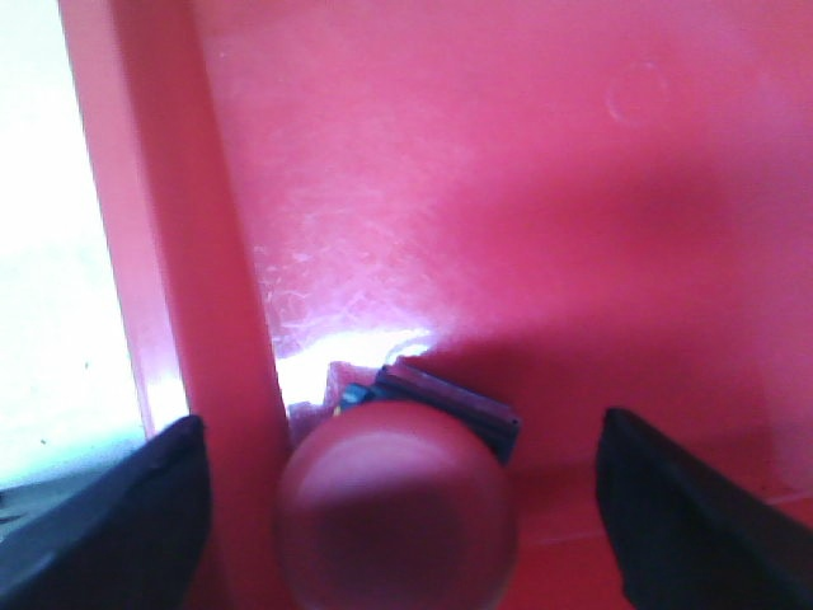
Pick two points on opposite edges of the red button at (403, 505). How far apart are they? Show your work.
Actual span ~ 3.7 cm
Endpoints: (278, 505), (512, 505)
Span in the image = 512 - 278 = 234 px
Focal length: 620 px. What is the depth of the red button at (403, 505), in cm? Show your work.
Distance from the camera = focal length * actual span / span in the image = 620 * 3.7 / 234 = 9.8 cm
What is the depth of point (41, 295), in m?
0.193
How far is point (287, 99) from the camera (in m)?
0.184
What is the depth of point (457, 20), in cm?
17.8
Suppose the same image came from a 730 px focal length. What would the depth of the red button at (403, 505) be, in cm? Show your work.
Distance from the camera = focal length * actual span / span in the image = 730 * 3.7 / 234 = 11.5 cm
